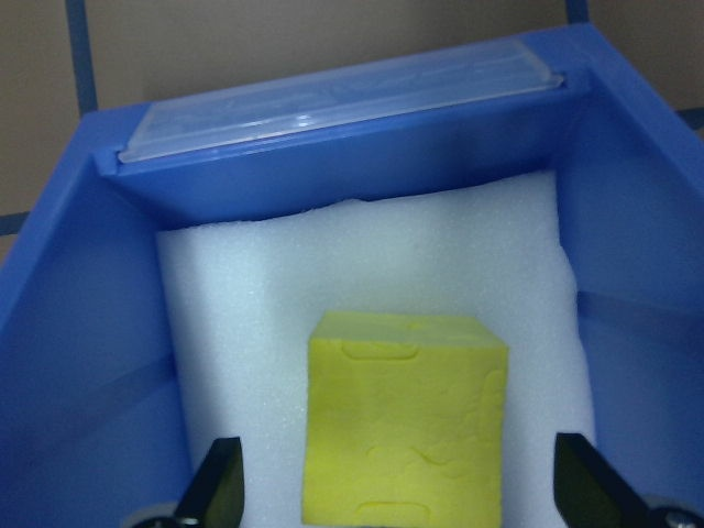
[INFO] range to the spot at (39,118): 25.1 centimetres.
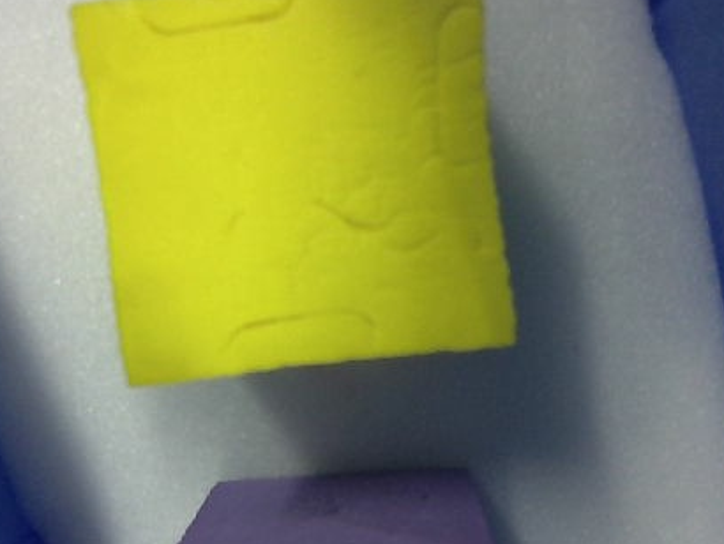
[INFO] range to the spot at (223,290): 12.5 centimetres.
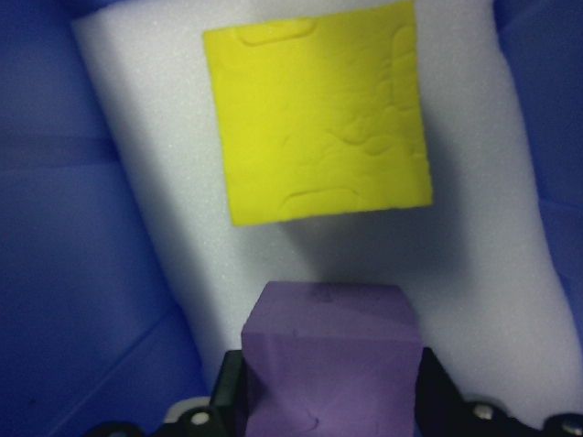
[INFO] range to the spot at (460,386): 19.7 centimetres.
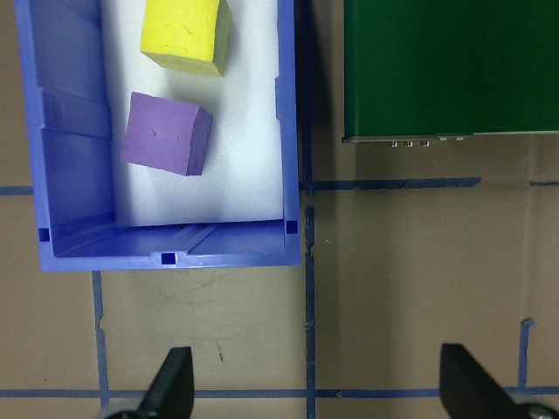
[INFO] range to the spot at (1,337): 47.1 centimetres.
